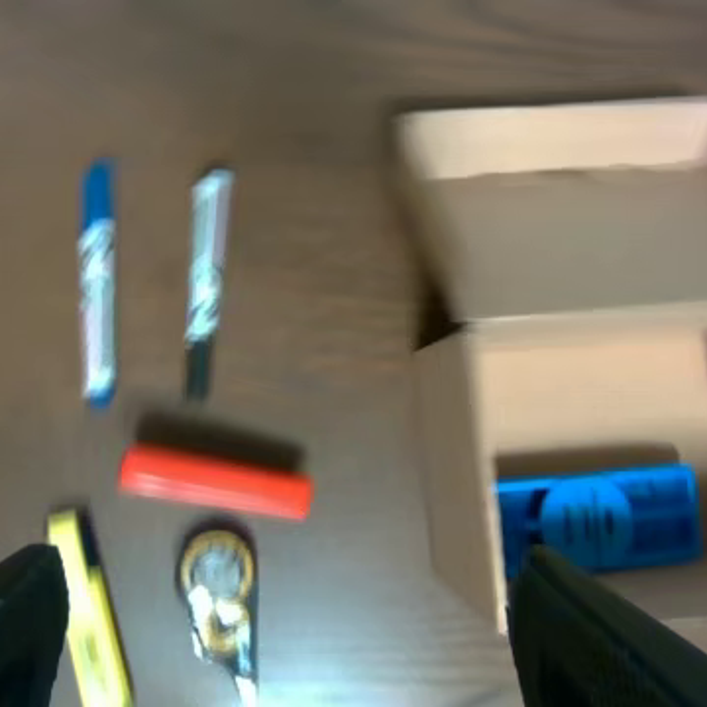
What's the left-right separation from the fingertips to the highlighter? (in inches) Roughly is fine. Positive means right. -4
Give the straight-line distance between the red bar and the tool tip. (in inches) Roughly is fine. 10
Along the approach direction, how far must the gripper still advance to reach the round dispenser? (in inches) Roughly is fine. 7
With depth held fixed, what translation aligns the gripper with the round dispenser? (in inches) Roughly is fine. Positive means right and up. (-1, -8)
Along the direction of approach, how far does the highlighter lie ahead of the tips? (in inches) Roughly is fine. 7
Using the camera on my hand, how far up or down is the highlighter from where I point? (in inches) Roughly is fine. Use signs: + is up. -8
